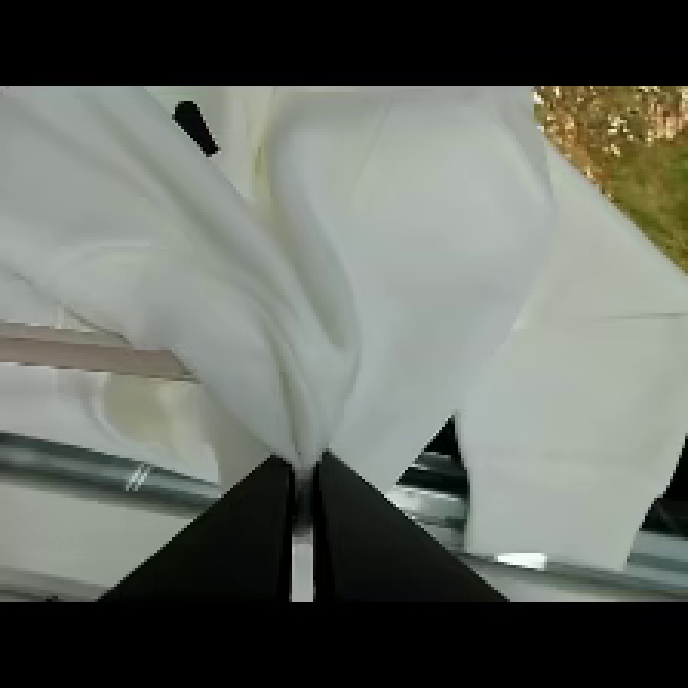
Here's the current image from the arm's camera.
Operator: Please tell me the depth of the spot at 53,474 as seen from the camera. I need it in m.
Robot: 0.448 m
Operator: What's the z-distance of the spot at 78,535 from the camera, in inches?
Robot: 18.1 in
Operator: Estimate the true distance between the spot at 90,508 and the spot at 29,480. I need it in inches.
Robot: 1.7 in
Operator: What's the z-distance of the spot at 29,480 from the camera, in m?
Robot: 0.452 m
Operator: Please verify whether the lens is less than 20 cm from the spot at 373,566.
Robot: yes
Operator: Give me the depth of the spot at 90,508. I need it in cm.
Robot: 45.2 cm
